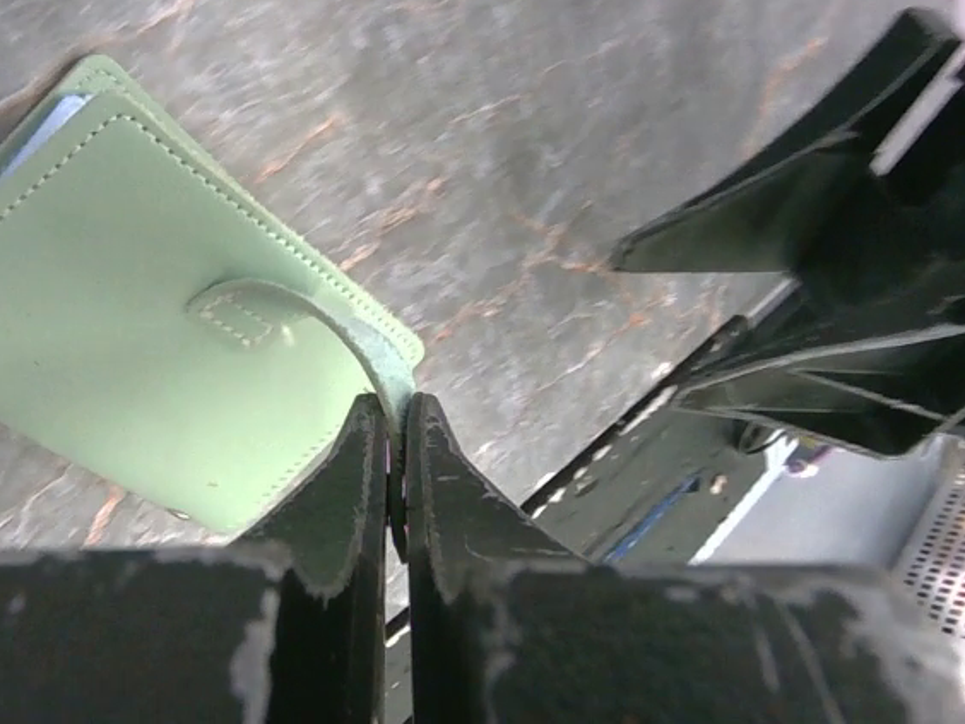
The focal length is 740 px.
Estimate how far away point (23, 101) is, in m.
0.161
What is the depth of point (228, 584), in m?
0.033
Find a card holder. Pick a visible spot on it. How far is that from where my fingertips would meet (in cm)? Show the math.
Where the fingertips would meet: at (398, 408), depth ≈ 14.9 cm
Card holder: at (26, 305), depth ≈ 15.3 cm
Forward = object depth − fingertip depth = 15.3 − 14.9 = 0.4 cm
Right of the fingertips ≈ -7.7 cm
Down from the fingertips ≈ -2.1 cm
Total distance = √(forward² + right² + down²) = √(0.4² + (-7.7)² + (-2.1)²) = 8.0 cm
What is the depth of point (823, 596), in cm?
3.2
